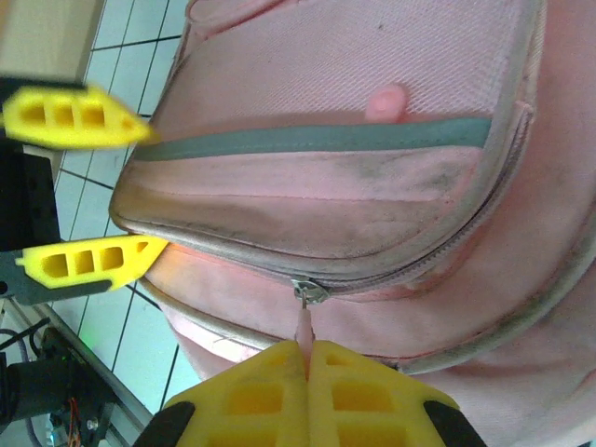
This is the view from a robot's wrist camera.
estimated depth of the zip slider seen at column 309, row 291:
12.1cm
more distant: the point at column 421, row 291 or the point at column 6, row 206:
the point at column 6, row 206
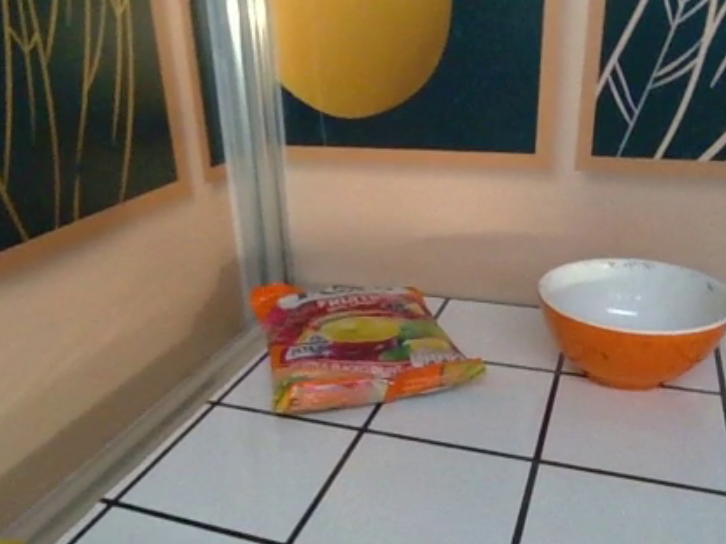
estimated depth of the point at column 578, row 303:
46.4cm
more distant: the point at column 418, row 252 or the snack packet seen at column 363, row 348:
the point at column 418, row 252
